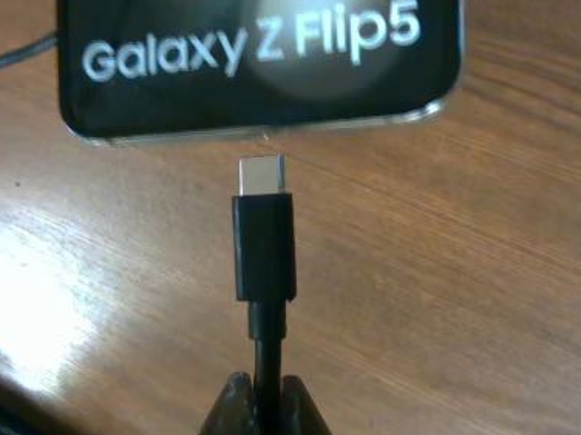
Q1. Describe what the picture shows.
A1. A gripper at the bottom edge and a black cable with a silver-tipped plug are seen over a brown wood-grain surface, with a glossy black panel bearing white lettering at the top.

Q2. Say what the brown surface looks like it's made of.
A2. Wood, or a wood-look finish

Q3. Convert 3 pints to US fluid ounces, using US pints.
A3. 48 US fluid ounces

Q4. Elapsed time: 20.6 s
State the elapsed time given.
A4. 20.6 s

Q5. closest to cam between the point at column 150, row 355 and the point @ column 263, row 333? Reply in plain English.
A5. The point @ column 263, row 333 is the nearer one.

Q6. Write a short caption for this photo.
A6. A black cable's plug points toward a dark panel labelled Galaxy Z Flip5.

